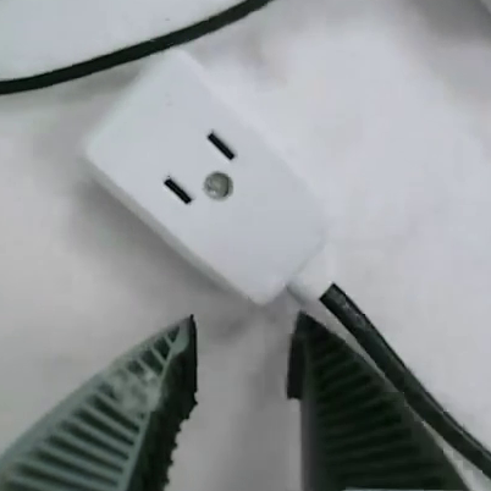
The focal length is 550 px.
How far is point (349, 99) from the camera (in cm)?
13.5
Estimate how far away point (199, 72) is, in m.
0.111
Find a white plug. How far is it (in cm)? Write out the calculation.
Pixel: (175, 153)
Endpoints: (123, 99), (305, 266)
Size in pixels = √((305 - 123)² + (266 - 99)²) = 247 px
Real size ≈ 5.0 cm
Distance from the camera = focal length · real size / size in pixels = 550 · 5.0 / 247 = 11.1 cm
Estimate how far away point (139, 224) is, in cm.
13.1
